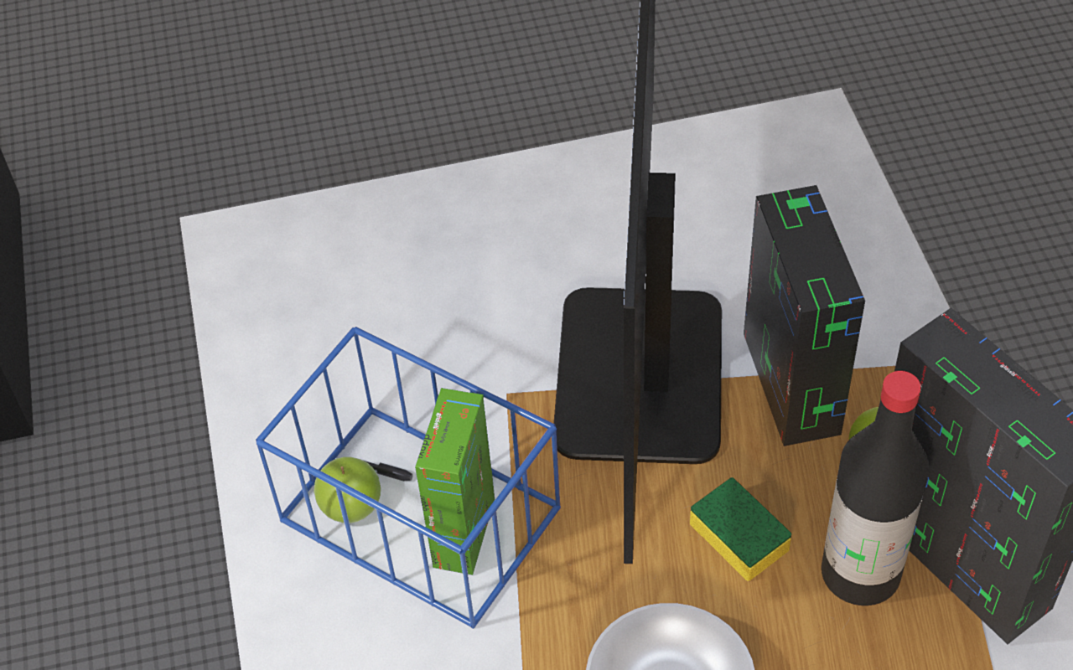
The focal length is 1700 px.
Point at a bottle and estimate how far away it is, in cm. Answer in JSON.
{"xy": [877, 500], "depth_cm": 145.6}
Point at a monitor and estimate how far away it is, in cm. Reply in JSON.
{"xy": [598, 336], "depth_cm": 179.7}
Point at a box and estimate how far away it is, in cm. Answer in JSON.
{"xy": [990, 476], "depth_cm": 144.3}
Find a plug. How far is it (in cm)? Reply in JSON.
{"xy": [391, 471], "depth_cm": 170.1}
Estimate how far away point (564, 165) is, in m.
1.966
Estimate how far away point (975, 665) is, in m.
1.559
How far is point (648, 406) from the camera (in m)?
1.739
